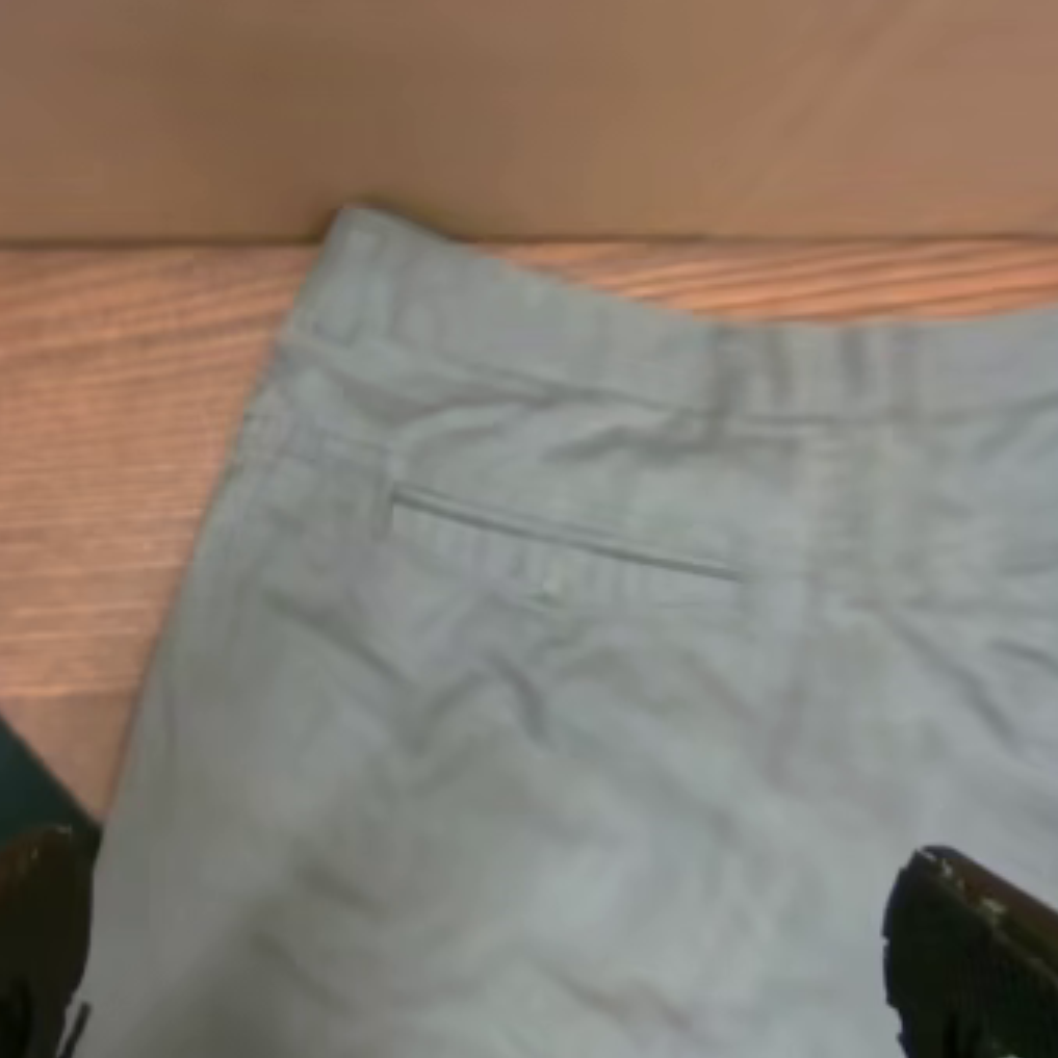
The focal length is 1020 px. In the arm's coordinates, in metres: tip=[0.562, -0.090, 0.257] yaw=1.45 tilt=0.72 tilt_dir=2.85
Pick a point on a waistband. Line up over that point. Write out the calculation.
Waistband: pixel (413, 291)
Going straight down, the gripper lands at: (375, 806)
Offset right in the image ≈ 0.007 m
Offset up in the image ≈ 0.193 m
Image right, in the arm's axes = (cos(yaw), sin(yaw)) = (cos(1.45), sin(1.45)) = (0.121, 0.993)
Image up, in the arm's axes = (-sin(yaw), cos(yaw)) = (-0.993, 0.121)
Move = offset right · image right + offset up · image up = 0.007 · (0.121, 0.993) + 0.193 · (-0.993, 0.121) = (-0.191, 0.030) m
Target = tip + move = (0.562, -0.090) + (-0.191, 0.030) = (0.371, -0.060) m
Length of the move = √((-0.191)² + 0.030²) = 0.193 m
Lined up before moving (within 0.02 m)? 0.193 ≥ 0.02, so no
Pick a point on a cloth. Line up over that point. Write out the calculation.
Cloth: pixel (691, 610)
Going straight down, the gripper lands at: (375, 806)
Offset right in the image ≈ 0.115 m
Offset up in the image ≈ 0.072 m
Image right, in the arm's axes = (cos(yaw), sin(yaw)) = (cos(1.45), sin(1.45)) = (0.121, 0.993)
Image up, in the arm's axes = (-sin(yaw), cos(yaw)) = (-0.993, 0.121)
Move = offset right · image right + offset up · image up = 0.115 · (0.121, 0.993) + 0.072 · (-0.993, 0.121) = (-0.058, 0.123) m
Target = tip + move = (0.562, -0.090) + (-0.058, 0.123) = (0.504, 0.033) m
Length of the move = √((-0.058)² + 0.123²) = 0.136 m
Lined up before moving (within 0.02 m)? 0.136 ≥ 0.02, so no
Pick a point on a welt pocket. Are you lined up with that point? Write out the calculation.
Welt pocket: pixel (560, 563)
Going straight down, the gripper lands at: (375, 806)
Offset right in the image ≈ 0.065 m
Offset up in the image ≈ 0.088 m
Image right, in the arm's axes = (cos(yaw), sin(yaw)) = (cos(1.45), sin(1.45)) = (0.121, 0.993)
Image up, in the arm's axes = (-sin(yaw), cos(yaw)) = (-0.993, 0.121)
Move = offset right · image right + offset up · image up = 0.065 · (0.121, 0.993) + 0.088 · (-0.993, 0.121) = (-0.080, 0.075) m
Target = tip + move = (0.562, -0.090) + (-0.080, 0.075) = (0.482, -0.015) m
Length of the move = √((-0.080)² + 0.075²) = 0.110 m
Lined up (within 0.02 m)? 0.110 ≥ 0.02, so no
